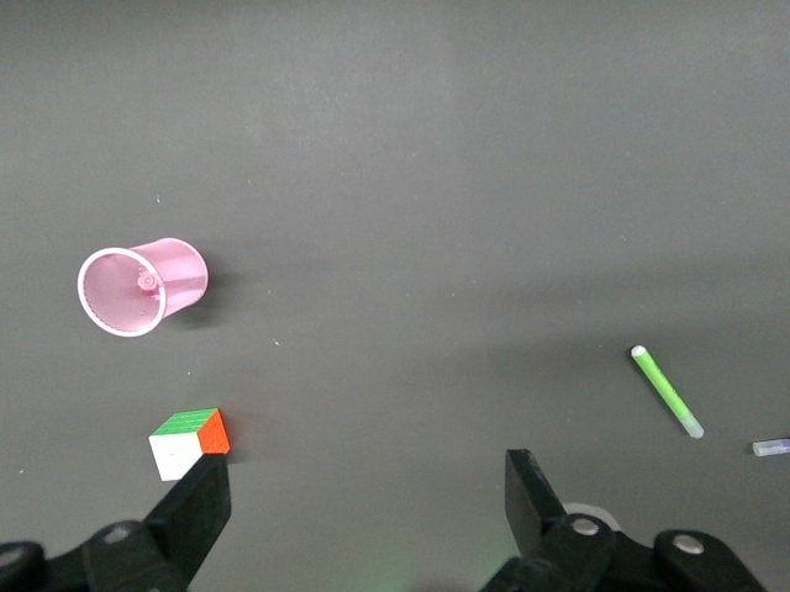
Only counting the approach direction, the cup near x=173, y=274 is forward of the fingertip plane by 33.4 cm.
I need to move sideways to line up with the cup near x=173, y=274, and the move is 22.3 cm to the left.
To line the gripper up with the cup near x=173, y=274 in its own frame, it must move 6.1 cm up.
